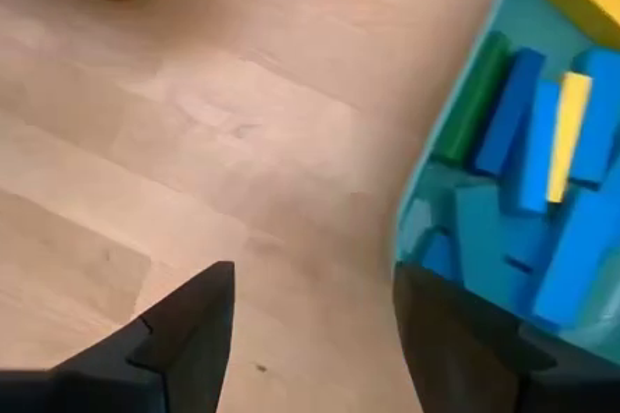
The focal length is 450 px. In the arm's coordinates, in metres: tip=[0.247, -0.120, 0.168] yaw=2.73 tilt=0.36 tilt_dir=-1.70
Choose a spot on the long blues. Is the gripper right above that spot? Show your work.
Long blues: pixel (582, 225)
Where the gripper would land: (318, 224)
Error right in the picture ≈ 0.147 m
Error up in the picture ≈ 0.002 m
Picture right, in the arm's axes = (cos(yaw), sin(yaw)) = (cos(2.73), sin(2.73)) = (-0.916, 0.400)
Picture up, in the arm's axes = (-sin(yaw), cos(yaw)) = (-0.400, -0.916)
Move = error right * picture right + error up * picture up = 0.147 * (-0.916, 0.400) + 0.002 * (-0.400, -0.916) = (-0.135, 0.057) m
Goal = tip + move = (0.247, -0.120) + (-0.135, 0.057) = (0.112, -0.063) m
Distance to move = sqrt((-0.135)^2 + 0.057^2) = 0.147 m
Lined up (within 0.02 m)? 0.147 >= 0.02, so no
